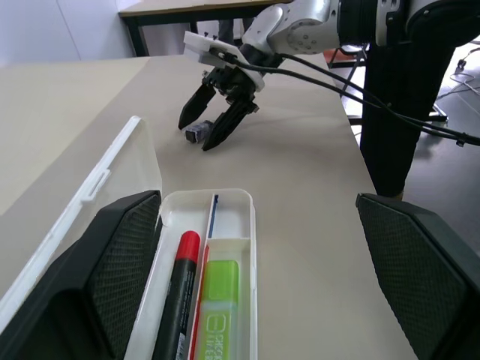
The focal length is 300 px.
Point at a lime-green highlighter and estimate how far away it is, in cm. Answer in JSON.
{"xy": [219, 304], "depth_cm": 19.7}
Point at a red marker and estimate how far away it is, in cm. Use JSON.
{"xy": [172, 331], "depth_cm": 18.4}
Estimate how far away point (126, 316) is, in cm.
7.2
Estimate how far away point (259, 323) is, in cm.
20.2
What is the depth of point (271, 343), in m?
0.19
